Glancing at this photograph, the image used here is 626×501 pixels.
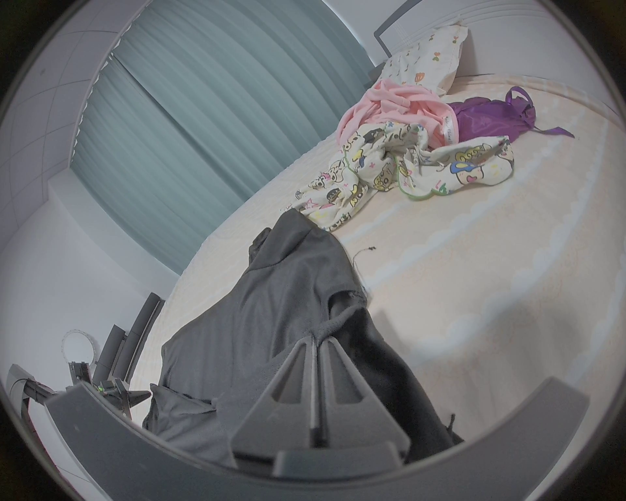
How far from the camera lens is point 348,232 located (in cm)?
22.3

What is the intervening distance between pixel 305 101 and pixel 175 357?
5.382 ft

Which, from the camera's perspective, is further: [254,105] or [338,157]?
[254,105]

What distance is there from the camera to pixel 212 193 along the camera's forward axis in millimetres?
1462

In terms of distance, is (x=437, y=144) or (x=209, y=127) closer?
(x=437, y=144)

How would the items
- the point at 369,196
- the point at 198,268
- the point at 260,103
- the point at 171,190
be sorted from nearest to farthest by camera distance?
the point at 369,196
the point at 198,268
the point at 260,103
the point at 171,190

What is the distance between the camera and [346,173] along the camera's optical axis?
0.226 meters

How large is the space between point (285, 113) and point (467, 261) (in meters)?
1.517

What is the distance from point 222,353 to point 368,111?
444 mm

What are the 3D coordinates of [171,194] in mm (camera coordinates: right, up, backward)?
(-1493, 592, -1398)

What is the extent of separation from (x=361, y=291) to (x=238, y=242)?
0.497 metres

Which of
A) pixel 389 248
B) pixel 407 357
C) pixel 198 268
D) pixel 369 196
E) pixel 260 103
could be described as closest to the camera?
pixel 407 357

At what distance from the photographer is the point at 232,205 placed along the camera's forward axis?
5.122 ft

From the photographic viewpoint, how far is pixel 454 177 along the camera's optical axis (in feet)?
0.457

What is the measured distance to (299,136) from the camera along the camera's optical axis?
122.9cm

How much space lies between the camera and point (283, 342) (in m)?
0.157

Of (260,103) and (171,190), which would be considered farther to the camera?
(171,190)

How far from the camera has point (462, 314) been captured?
0.289 feet

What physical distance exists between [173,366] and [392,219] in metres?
0.534

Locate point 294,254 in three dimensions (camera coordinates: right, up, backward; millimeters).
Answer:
(-28, -5, -249)

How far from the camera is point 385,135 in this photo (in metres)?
0.186

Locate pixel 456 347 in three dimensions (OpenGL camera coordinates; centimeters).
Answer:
(9.2, -6.2, -7.9)

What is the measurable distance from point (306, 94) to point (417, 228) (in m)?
1.481
